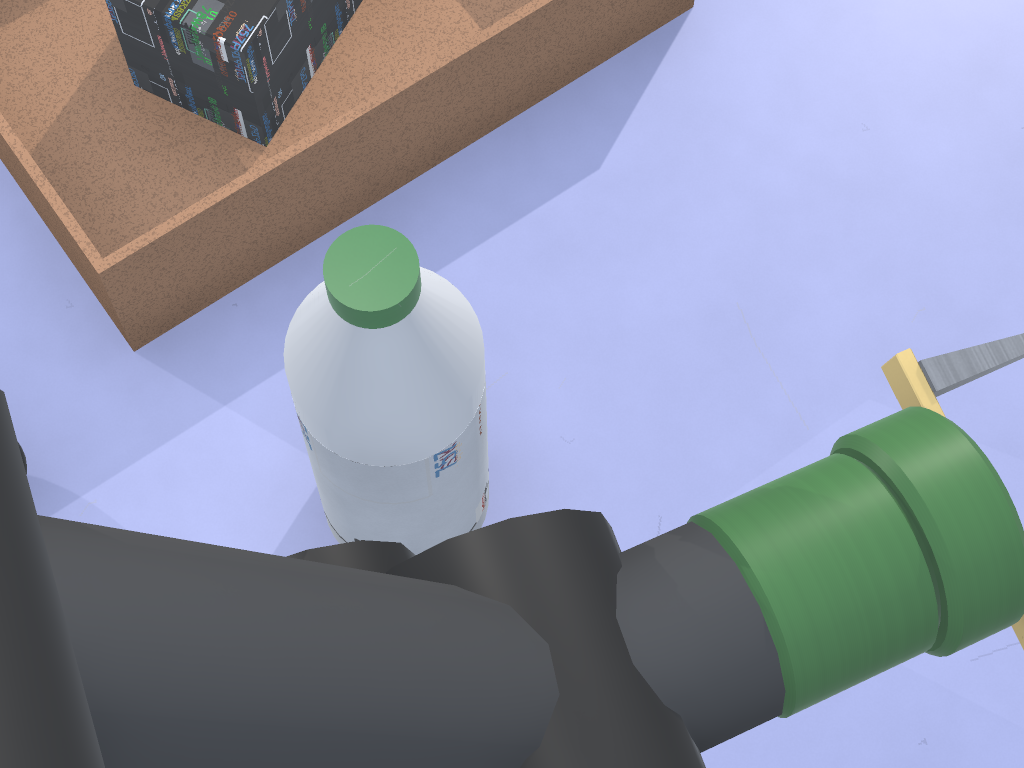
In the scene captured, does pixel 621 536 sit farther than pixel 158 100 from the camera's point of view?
No

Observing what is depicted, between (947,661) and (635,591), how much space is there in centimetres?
23.3

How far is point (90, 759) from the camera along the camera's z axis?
39.8cm

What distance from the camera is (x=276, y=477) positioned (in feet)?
2.570

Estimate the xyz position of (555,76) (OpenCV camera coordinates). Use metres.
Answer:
(0.019, -0.137, 0.843)

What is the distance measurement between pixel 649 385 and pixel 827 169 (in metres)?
0.132

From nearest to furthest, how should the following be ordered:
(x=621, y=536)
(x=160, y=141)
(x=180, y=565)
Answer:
(x=180, y=565) → (x=621, y=536) → (x=160, y=141)

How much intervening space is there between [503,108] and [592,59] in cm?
4.9

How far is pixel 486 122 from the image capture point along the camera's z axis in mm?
837

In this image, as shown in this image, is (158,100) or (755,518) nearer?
(755,518)

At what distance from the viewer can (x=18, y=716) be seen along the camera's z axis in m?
0.382

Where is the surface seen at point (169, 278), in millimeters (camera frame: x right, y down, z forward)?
(-140, -43, 774)

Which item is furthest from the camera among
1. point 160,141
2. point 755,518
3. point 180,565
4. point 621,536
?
point 160,141

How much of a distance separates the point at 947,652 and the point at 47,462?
38.2cm

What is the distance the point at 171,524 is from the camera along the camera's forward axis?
2.544 feet

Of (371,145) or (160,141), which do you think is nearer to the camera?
(371,145)

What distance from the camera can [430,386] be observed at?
24.52 inches

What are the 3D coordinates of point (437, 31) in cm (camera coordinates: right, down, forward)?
(-3.4, -16.1, 86.4)

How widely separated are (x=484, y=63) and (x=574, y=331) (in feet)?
0.391

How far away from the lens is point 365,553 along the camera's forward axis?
0.614 meters

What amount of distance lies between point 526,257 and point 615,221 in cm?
4.3

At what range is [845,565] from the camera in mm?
574

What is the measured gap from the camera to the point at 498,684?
52.3 cm
